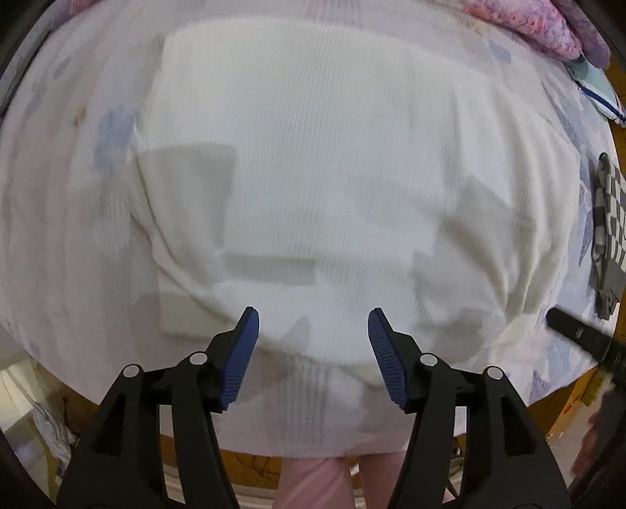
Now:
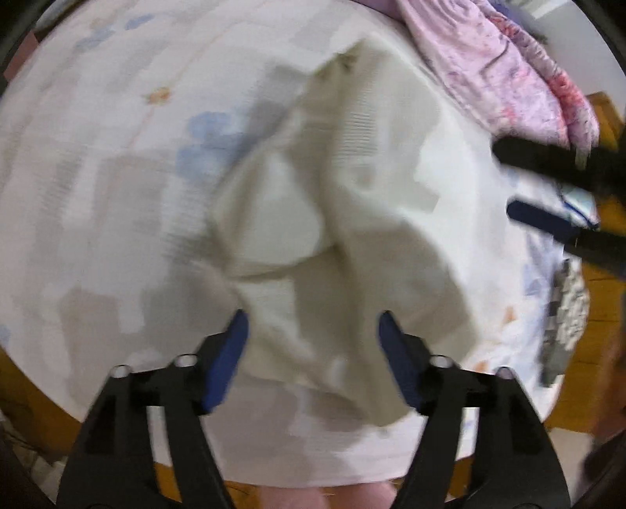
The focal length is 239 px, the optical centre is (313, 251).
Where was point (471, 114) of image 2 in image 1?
out of view
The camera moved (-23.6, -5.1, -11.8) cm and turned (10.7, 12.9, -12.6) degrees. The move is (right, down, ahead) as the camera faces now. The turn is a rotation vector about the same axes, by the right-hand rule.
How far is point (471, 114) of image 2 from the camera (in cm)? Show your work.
Same point in image 1: out of view, so can't triangulate
Depth ≈ 37.5 cm
